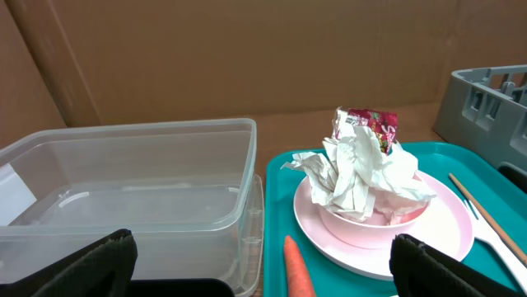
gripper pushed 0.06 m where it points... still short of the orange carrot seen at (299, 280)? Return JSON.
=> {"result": true}
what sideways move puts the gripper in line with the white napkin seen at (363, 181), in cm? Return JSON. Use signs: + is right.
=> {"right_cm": 9.5}
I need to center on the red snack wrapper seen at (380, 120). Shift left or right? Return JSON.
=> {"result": "right"}
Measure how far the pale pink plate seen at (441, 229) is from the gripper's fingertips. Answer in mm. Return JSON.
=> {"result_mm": 266}
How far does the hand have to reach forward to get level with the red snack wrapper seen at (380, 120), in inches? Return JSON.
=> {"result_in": 8.3}
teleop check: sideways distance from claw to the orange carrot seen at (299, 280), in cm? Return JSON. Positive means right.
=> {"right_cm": 3.1}
